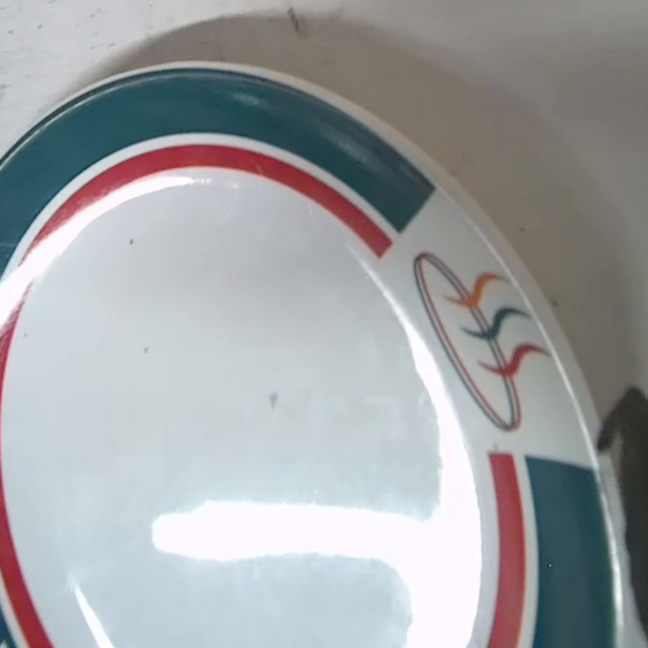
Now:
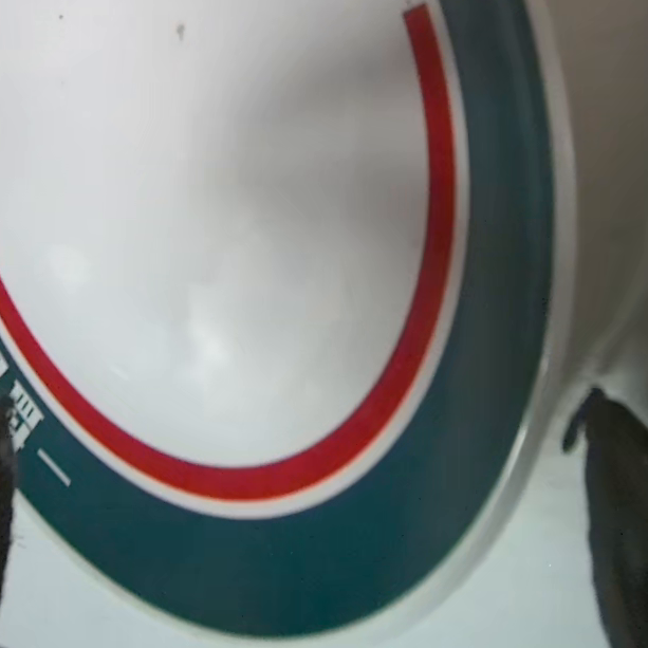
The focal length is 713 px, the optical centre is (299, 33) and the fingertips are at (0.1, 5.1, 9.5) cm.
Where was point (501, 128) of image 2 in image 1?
[576, 579]
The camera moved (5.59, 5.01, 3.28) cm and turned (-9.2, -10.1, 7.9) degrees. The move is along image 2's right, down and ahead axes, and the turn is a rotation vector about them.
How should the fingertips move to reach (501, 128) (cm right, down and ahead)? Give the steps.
Match in image 1: (576, 579)
Lens distortion: small, but non-square pixels can throw off triangulation
Depth by eye: about 9.7 cm
Right of the camera = (x - centre x) * depth / focal length = (501 - 299) * 9.7 / 713 = 2.7 cm
Down from the camera = (y - centre y) * depth / focal length = (128 - 33) * 9.7 / 713 = 1.3 cm
From the fingertips = (right, down, depth) - fingertips = (2.7, 1.3, 9.7) - (0.1, 5.1, 9.5) = (2.6, -3.8, 0.2) cm
Between the fingers? no
